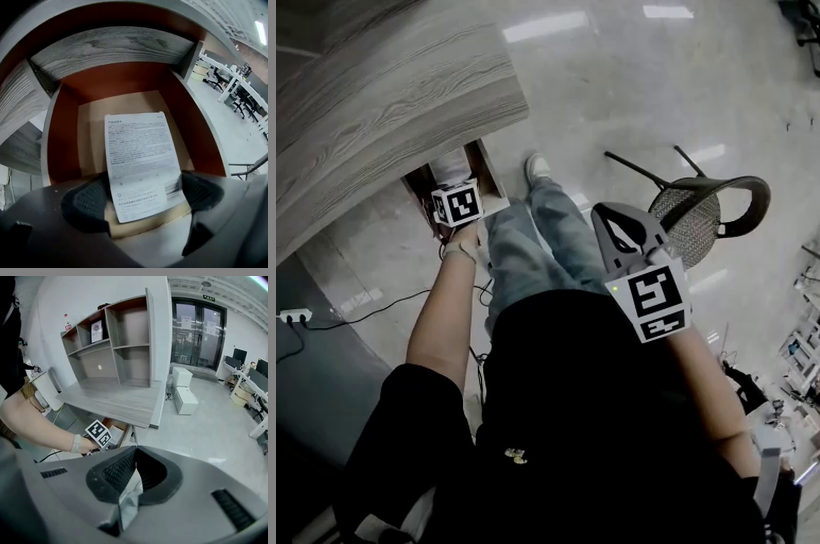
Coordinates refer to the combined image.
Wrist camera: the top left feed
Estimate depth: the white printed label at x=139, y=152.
Approximately 3.7 inches
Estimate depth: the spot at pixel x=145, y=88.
Approximately 6.3 inches
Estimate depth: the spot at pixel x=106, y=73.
Approximately 4.3 inches
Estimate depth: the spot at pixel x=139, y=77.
Approximately 5.1 inches
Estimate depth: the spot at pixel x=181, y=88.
Approximately 3.9 inches
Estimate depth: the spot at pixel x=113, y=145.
Approximately 3.8 inches
